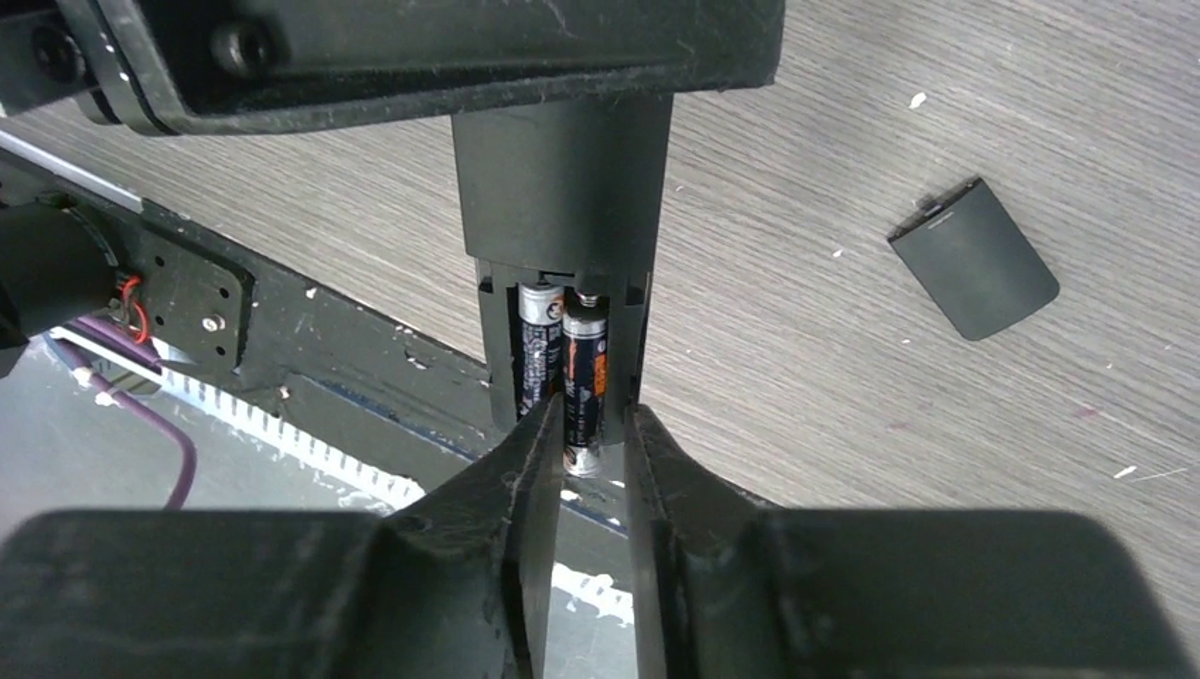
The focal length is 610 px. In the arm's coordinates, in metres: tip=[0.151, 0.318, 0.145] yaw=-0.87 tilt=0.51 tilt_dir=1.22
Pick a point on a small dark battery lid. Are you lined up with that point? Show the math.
Small dark battery lid: pixel (960, 244)
Where the gripper would land: (590, 410)
Gap right in the image ≈ 0.107 m
Gap up in the image ≈ 0.015 m
Image right, in the arm's axes = (cos(yaw), sin(yaw)) = (cos(-0.87), sin(-0.87)) = (0.645, -0.764)
Image up, in the arm's axes = (-sin(yaw), cos(yaw)) = (0.764, 0.645)
Move = gap right × image right + gap up × image up = 0.107 × (0.645, -0.764) + 0.015 × (0.764, 0.645) = (0.080, -0.072) m
Goal = tip + move = (0.151, 0.318) + (0.080, -0.072) = (0.231, 0.246) m
Distance to move = √(0.080² + (-0.072)²) = 0.108 m
Lined up (within 0.02 m)? 0.108 ≥ 0.02, so no
